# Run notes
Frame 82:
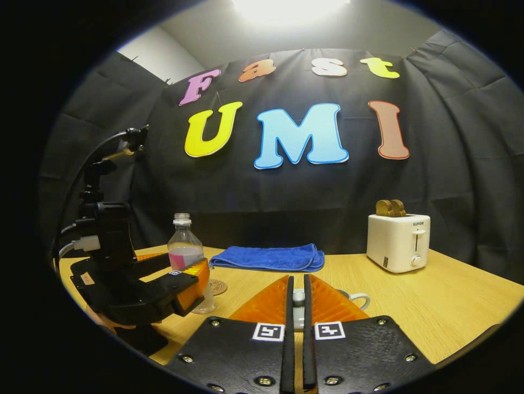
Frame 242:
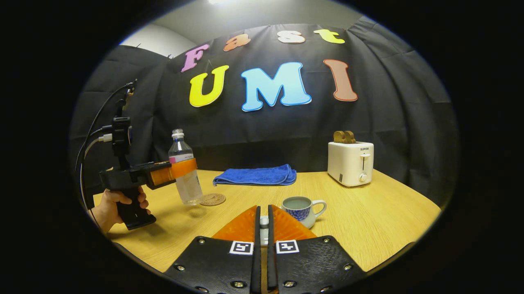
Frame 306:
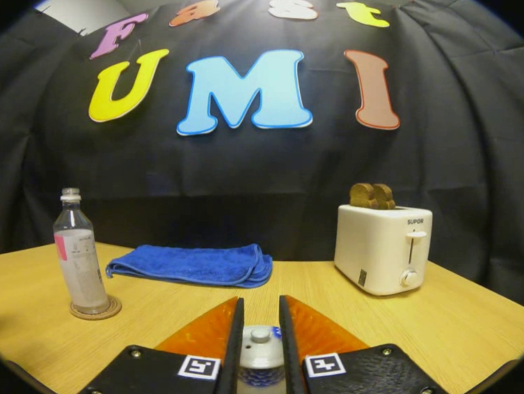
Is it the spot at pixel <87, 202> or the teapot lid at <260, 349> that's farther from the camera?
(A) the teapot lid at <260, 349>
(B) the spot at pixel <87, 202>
B
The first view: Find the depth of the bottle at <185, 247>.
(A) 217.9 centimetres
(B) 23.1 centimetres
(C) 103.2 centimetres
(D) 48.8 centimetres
B
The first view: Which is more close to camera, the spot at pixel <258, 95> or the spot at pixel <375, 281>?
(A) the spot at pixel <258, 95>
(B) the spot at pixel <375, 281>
B
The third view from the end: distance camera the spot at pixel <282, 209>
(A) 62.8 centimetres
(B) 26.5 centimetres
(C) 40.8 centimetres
A
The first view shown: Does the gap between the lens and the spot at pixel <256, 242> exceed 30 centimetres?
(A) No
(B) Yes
B
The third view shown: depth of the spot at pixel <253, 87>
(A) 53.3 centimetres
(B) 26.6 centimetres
A
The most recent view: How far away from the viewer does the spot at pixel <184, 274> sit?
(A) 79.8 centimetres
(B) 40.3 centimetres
B
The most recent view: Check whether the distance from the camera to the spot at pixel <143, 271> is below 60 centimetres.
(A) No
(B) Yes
B
